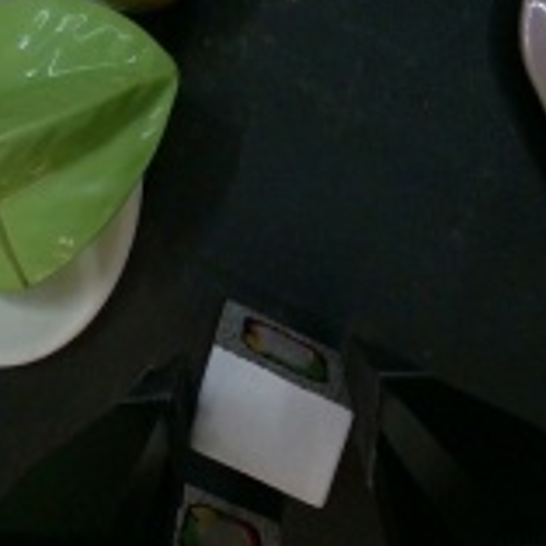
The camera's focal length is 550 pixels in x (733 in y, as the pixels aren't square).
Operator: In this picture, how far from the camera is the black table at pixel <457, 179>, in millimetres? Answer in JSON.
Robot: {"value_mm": 160}
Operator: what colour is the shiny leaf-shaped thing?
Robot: bright green
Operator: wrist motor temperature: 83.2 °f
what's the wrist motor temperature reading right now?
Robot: the wrist motor is reading 83.2 °f.
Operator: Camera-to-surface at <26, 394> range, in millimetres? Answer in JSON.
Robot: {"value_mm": 172}
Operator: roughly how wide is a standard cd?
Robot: a standard cd is about 12 centimetres across.
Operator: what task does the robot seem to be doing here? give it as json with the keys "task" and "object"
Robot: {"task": "grasping or placing an object", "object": "small block between the gripper fingers"}
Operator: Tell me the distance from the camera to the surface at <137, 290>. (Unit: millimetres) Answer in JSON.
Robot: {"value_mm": 166}
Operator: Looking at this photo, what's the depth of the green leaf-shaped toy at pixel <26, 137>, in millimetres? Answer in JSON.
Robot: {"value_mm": 113}
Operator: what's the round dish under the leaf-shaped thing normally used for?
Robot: it's normally used for holding or serving food.
